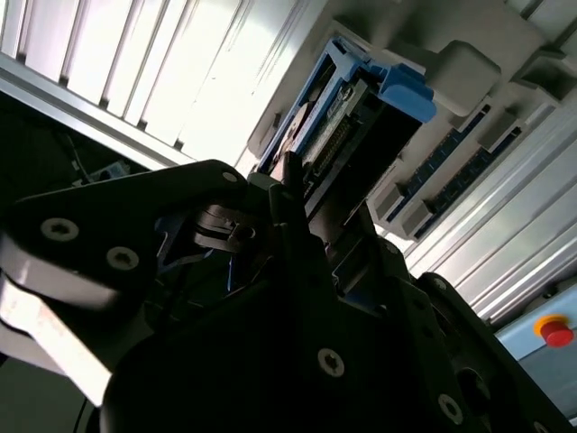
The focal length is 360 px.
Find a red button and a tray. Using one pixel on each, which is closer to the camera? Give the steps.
Red button: at (556, 331), depth ≈ 39.4 cm
Tray: at (469, 63), depth ≈ 17.8 cm
Compare the depths: 17.8 < 39.4
Answer: tray
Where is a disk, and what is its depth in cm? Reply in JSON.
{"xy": [361, 103], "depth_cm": 12.6}
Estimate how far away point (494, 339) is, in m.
0.11
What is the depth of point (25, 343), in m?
0.07
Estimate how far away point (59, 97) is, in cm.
34.4
